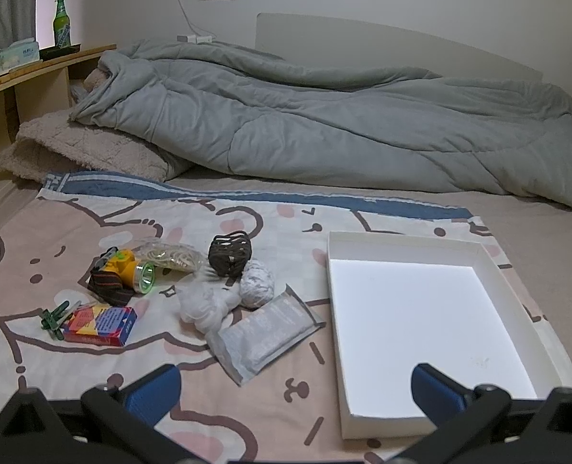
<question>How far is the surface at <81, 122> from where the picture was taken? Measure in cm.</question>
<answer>71.2 cm</answer>
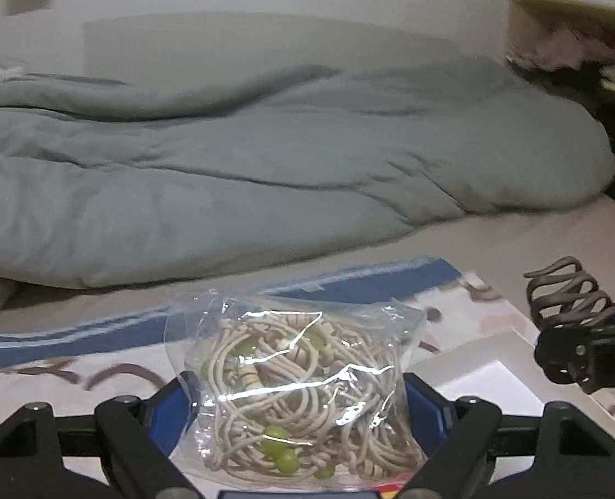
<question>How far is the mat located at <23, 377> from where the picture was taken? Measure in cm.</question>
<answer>35.3 cm</answer>
